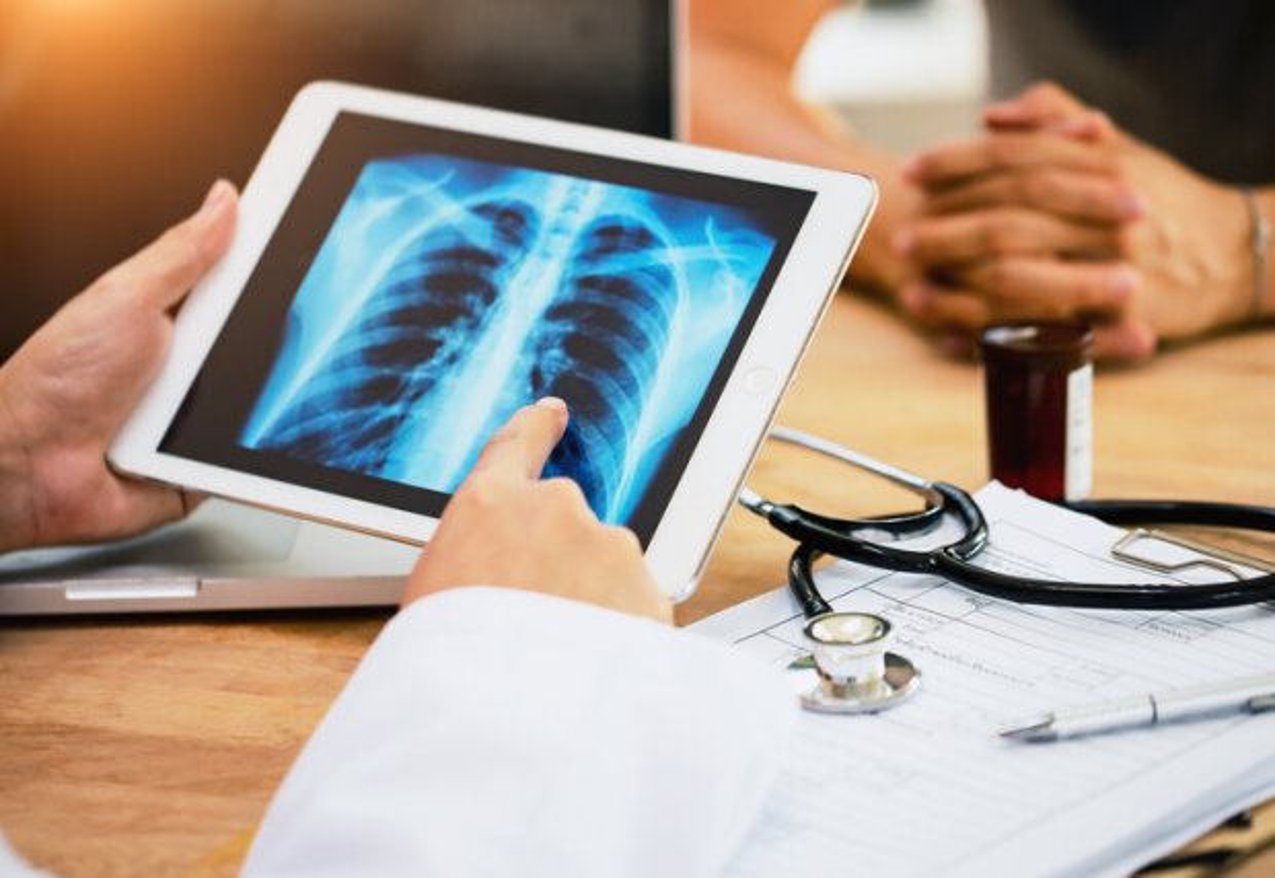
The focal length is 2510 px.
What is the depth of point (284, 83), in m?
1.122
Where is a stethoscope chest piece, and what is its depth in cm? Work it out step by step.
Position in the image: (856, 665)
Opposite edges: (807, 624), (901, 702)
Apparent size = sqrt((901 - 807)**2 + (702 - 624)**2) = 122 px
Actual size ~ 4.3 cm
Depth = focal length * actual size / apparent size = 2510 * 4.3 / 122 = 88.5 cm
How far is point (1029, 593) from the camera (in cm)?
92.9
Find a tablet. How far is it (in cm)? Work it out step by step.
Position in the image: (494, 317)
Opposite edges: (173, 348), (833, 286)
Apparent size = sqrt((833 - 173)**2 + (348 - 286)**2) = 663 px
Actual size ~ 26.8 cm
Depth = focal length * actual size / apparent size = 2510 * 26.8 / 663 = 101.5 cm
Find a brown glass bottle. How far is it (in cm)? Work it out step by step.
Position in the image: (1039, 408)
Opposite edges: (1033, 323), (1047, 498)
Apparent size = sqrt((1047 - 1033)**2 + (498 - 323)**2) = 176 px
Actual size ~ 7.6 cm
Depth = focal length * actual size / apparent size = 2510 * 7.6 / 176 = 108.4 cm
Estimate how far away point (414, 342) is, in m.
1.021
